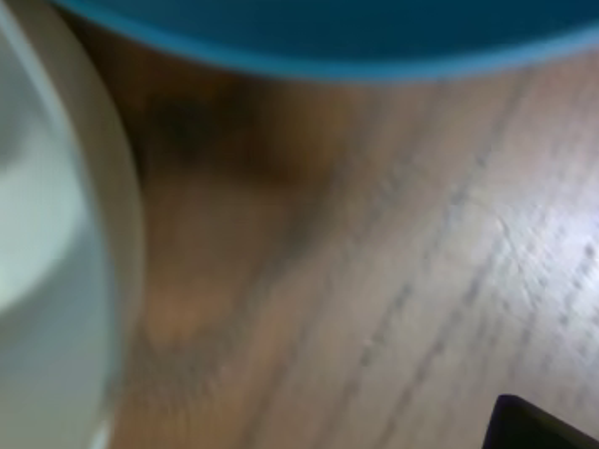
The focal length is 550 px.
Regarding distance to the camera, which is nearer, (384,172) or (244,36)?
(244,36)

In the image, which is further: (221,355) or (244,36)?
(221,355)

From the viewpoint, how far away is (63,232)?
15.0 cm

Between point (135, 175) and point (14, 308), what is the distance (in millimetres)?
60

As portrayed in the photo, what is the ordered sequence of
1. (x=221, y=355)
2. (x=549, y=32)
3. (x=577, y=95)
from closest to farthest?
1. (x=549, y=32)
2. (x=577, y=95)
3. (x=221, y=355)

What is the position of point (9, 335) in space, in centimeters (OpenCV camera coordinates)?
(-9.0, 3.4, 15.7)

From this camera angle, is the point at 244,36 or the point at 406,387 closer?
the point at 244,36

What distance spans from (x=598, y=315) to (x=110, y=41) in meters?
0.143

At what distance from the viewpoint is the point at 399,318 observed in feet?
0.505

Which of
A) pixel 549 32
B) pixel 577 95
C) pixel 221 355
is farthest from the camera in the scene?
pixel 221 355

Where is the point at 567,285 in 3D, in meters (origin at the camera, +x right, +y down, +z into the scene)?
(0.067, 0.016, 0.149)

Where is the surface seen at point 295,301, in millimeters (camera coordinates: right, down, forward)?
(-2, 22, 154)

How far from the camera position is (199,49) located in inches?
2.89

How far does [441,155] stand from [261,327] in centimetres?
6.7

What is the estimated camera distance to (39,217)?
148 millimetres

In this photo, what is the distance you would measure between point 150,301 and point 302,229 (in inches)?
1.94

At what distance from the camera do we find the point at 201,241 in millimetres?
149

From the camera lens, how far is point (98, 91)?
0.133m

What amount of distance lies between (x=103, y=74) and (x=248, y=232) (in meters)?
0.056

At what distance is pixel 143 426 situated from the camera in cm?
16.9

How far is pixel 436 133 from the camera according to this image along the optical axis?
0.139 m

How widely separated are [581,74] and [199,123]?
0.293ft

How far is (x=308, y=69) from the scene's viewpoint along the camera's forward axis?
0.072m
